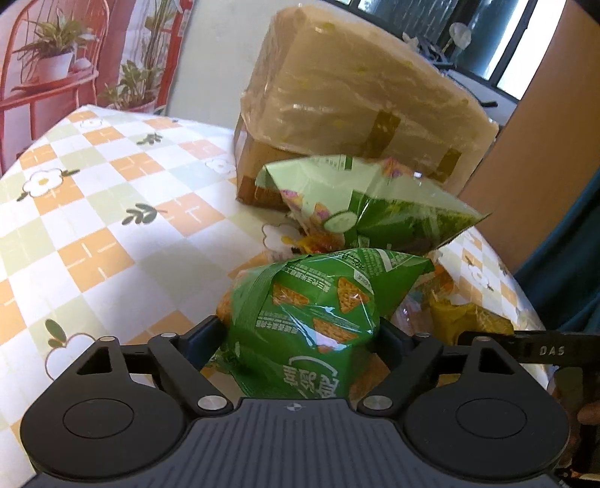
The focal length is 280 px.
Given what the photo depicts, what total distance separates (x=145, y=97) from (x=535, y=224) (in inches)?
56.84

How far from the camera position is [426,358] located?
79 millimetres

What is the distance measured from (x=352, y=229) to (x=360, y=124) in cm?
13.0

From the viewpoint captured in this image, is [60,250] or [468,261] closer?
[60,250]

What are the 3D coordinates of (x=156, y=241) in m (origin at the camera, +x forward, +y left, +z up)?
(0.214, 0.119, 0.012)

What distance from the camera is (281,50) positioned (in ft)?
0.617

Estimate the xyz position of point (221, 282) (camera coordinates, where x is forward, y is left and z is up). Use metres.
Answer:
(0.213, 0.060, -0.021)

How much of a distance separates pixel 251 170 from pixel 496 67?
177.7cm

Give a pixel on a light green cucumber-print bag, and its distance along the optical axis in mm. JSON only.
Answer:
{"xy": [367, 210], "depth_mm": 171}

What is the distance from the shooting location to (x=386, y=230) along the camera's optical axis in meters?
0.171

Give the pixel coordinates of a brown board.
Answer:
[544, 149]

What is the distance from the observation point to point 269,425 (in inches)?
2.05

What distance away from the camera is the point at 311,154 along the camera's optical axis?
0.846 feet

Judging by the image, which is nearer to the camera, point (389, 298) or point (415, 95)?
point (389, 298)

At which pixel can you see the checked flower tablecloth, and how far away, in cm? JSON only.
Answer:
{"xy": [93, 225], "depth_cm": 19.7}

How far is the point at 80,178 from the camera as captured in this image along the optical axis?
224mm

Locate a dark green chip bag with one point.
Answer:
[311,311]

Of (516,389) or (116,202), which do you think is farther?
(116,202)

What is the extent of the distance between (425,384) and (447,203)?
0.441 ft

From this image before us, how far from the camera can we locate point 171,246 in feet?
0.713

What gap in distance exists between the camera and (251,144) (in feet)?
0.807
